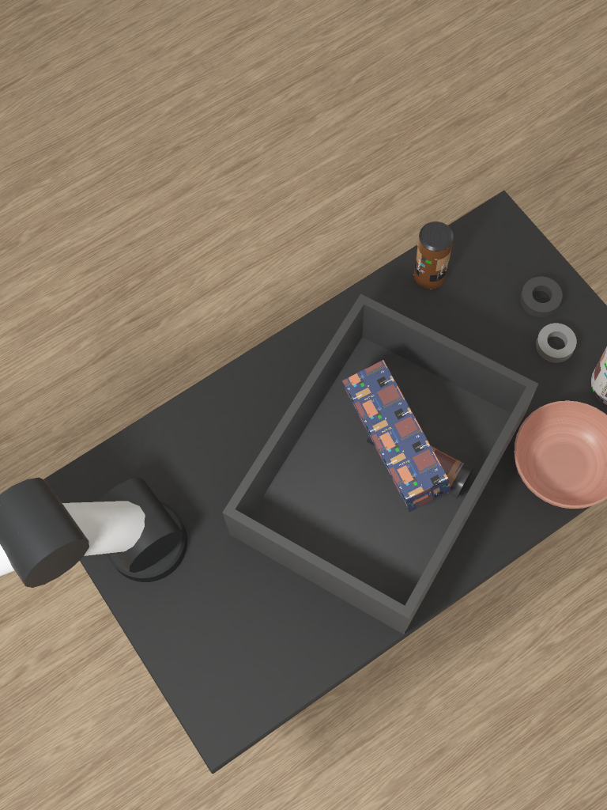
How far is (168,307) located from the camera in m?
2.601

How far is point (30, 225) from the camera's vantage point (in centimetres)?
269.3

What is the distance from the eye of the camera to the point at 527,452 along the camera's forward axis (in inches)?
67.43

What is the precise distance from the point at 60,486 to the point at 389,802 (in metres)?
0.966

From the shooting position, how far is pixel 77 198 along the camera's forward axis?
271.7cm

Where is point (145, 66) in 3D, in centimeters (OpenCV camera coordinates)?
(-40.7, -86.7, 285.8)

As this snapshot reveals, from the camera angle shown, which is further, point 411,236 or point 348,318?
point 411,236

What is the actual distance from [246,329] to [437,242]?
3.036 ft

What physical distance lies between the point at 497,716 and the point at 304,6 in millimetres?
1839

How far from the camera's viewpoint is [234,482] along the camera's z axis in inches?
67.84

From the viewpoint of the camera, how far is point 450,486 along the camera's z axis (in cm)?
166.4

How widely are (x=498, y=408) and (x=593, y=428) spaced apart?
148mm

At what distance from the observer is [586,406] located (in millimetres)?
1698

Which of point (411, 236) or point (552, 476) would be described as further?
point (411, 236)

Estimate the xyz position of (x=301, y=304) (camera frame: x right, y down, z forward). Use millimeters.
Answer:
(-5, -235, 2594)

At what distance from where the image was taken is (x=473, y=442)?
5.686 feet
